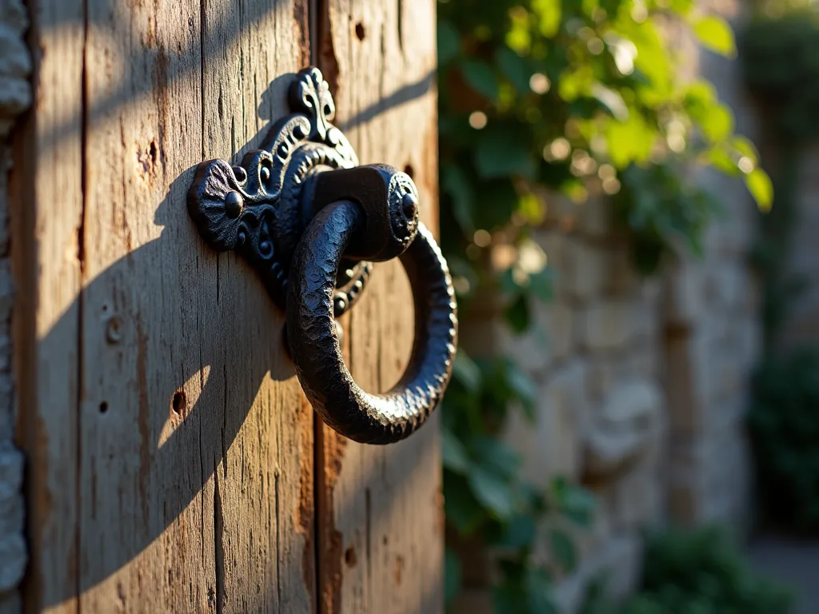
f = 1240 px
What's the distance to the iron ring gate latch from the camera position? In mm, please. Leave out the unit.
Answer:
531
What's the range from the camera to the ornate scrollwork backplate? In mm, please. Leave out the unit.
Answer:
552
